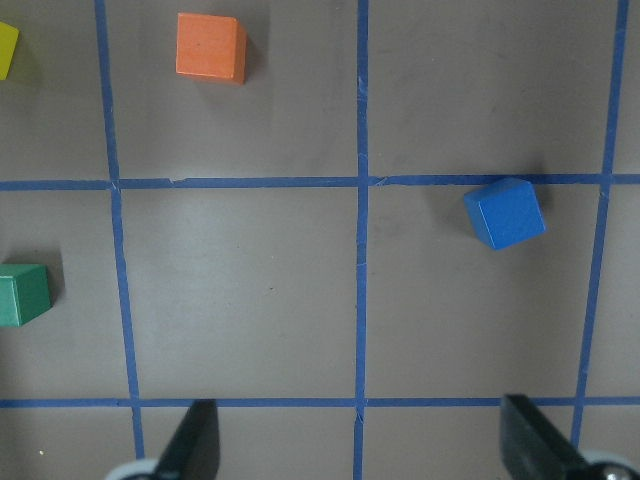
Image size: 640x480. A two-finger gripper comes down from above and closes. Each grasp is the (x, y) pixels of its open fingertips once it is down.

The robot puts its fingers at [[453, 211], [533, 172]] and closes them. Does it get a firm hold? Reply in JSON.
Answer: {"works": true}

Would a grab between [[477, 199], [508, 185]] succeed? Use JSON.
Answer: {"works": false, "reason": "too_narrow"}

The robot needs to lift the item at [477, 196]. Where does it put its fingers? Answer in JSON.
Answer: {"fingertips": [[458, 236], [543, 186]]}

